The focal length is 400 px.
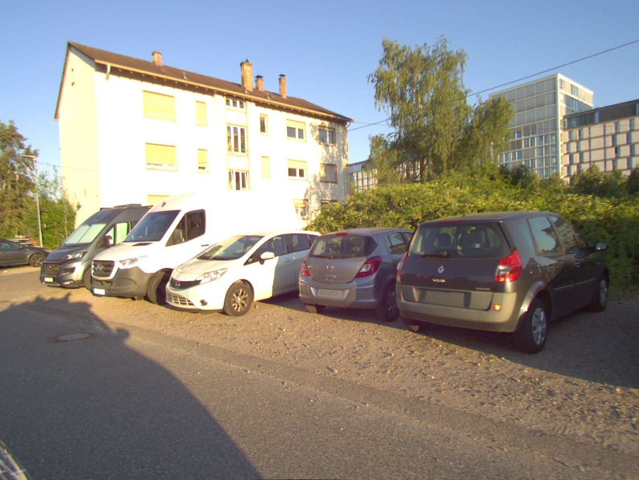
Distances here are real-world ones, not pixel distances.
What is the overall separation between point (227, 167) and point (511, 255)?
21.7m

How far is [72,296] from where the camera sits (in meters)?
10.9

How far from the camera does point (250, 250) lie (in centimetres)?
764

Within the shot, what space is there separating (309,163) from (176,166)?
1027cm

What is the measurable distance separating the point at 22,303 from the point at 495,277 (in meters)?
11.2

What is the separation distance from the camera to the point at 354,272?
20.5 ft

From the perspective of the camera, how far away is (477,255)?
15.3 ft

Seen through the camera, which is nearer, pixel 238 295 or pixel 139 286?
pixel 238 295

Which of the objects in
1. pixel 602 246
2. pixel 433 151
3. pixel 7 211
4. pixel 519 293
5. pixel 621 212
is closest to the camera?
pixel 519 293

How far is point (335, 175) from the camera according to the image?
102 feet

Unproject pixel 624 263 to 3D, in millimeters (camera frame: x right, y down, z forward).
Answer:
(6174, 466, 8364)

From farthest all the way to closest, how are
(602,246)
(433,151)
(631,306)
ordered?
1. (433,151)
2. (631,306)
3. (602,246)

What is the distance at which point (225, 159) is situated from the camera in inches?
953

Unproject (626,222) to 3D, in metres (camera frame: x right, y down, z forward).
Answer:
(6.33, -0.35, 8.53)

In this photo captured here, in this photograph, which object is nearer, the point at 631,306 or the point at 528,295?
the point at 528,295

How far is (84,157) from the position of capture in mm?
21820

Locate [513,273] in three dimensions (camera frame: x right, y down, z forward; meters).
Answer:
(2.14, 0.36, 4.52)

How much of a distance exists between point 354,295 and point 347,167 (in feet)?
87.6

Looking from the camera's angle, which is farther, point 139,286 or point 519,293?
point 139,286

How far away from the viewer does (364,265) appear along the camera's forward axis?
20.4ft

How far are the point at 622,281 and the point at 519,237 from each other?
511 cm

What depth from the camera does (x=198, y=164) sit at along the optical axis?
2340 cm

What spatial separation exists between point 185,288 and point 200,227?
9.37 ft
